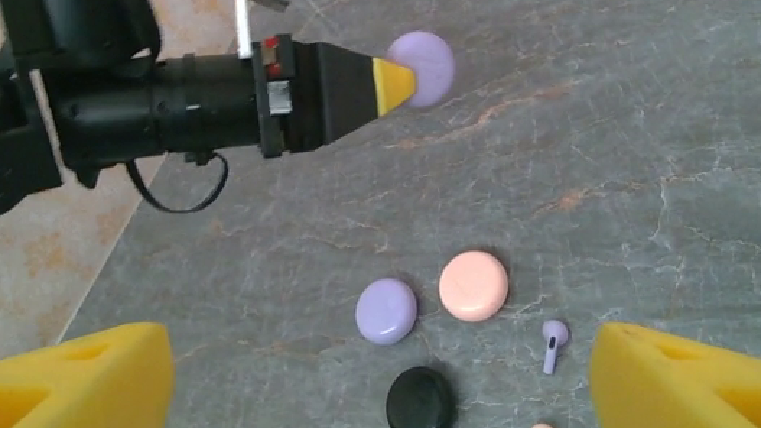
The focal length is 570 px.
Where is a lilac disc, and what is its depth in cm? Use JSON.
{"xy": [422, 52], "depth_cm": 36.1}
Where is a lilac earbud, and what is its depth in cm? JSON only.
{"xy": [553, 328], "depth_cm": 35.3}
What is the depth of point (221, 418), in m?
0.47
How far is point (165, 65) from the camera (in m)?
0.31
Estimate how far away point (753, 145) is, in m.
0.36
